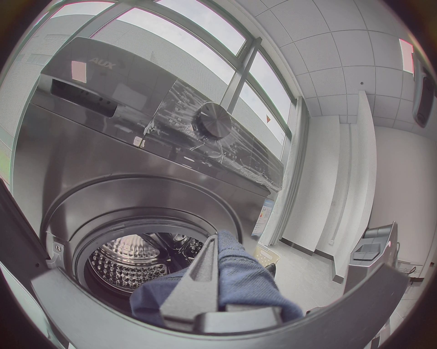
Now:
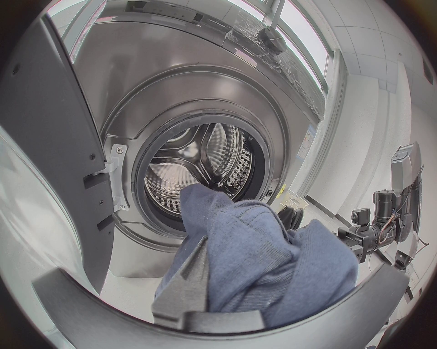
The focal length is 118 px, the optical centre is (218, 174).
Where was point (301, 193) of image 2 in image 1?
[275, 239]
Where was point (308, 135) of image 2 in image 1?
[264, 210]
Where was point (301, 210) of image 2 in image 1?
[272, 265]
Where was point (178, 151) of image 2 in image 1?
hidden
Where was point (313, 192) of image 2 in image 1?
[287, 234]
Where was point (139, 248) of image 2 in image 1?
out of view
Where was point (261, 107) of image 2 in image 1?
[199, 205]
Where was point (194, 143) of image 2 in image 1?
hidden
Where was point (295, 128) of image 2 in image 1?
[245, 211]
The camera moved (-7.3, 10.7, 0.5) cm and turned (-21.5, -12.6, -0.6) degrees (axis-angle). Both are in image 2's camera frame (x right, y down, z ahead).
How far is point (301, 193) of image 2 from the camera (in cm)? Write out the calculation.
Same point in image 1: (275, 239)
Lens distortion: too large to triangulate
Depth ≈ 177.6 cm
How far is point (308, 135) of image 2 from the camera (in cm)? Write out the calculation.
Same point in image 1: (264, 210)
Lens distortion: too large to triangulate
Depth ≈ 29.6 cm
